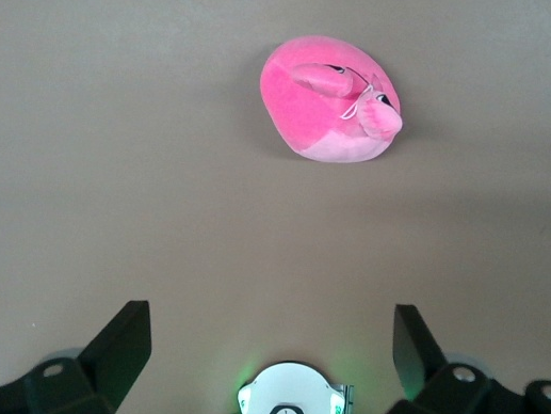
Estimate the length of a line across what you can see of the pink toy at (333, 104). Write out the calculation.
True span ~ 16.1 cm
Endpoints: (300, 38), (361, 160)
Span in pixels = sqrt((361 - 300)**2 + (160 - 38)**2) = 136 px
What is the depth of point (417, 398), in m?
0.10
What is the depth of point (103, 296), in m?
0.68
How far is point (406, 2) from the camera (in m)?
0.53
